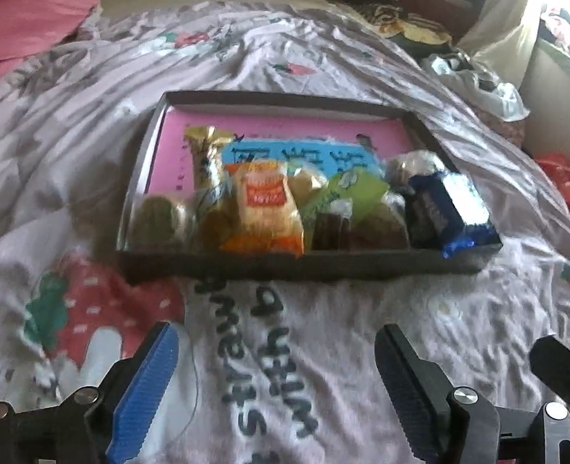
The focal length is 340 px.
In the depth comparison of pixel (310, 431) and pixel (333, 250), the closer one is pixel (310, 431).
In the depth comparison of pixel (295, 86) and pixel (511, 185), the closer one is pixel (511, 185).
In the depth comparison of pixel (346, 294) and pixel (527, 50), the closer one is pixel (346, 294).
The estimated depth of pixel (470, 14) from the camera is 134.0 cm.
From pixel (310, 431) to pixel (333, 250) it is 11.4 cm.
